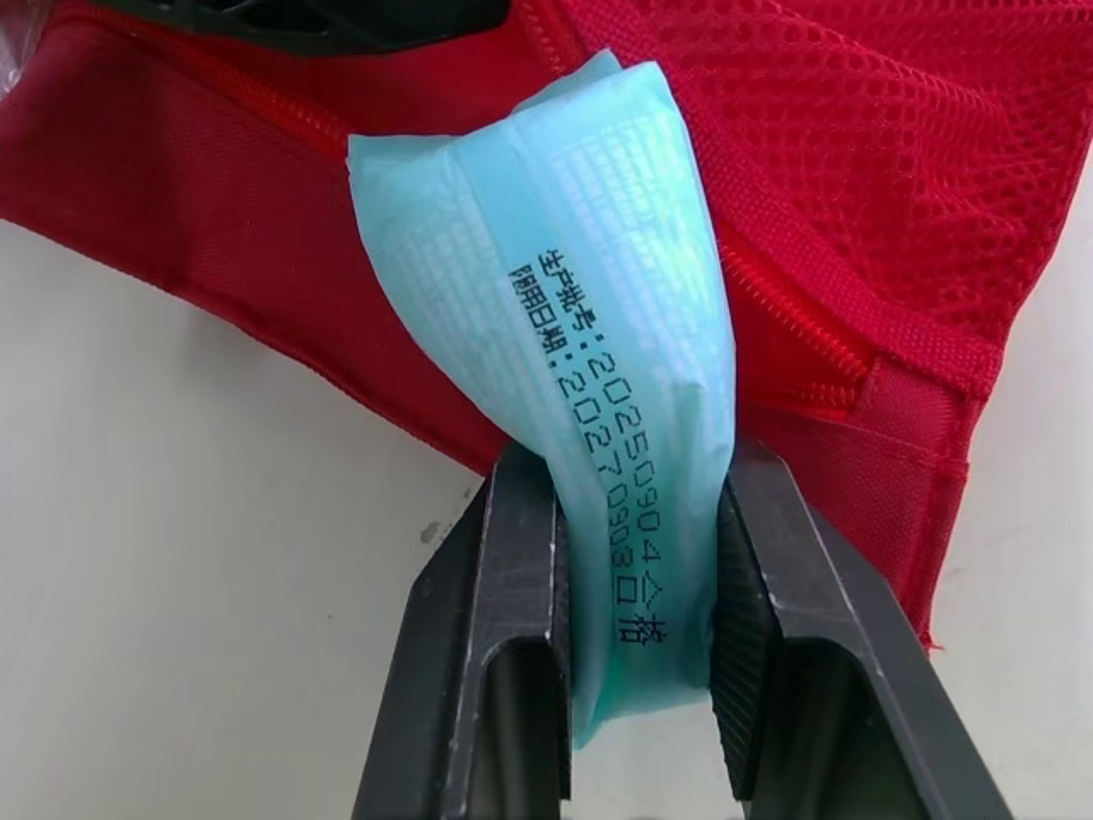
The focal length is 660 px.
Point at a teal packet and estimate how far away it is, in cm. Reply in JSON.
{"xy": [564, 258], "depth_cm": 6.9}
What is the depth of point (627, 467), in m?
0.069
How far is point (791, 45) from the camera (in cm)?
10.5
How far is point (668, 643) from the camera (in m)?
0.072
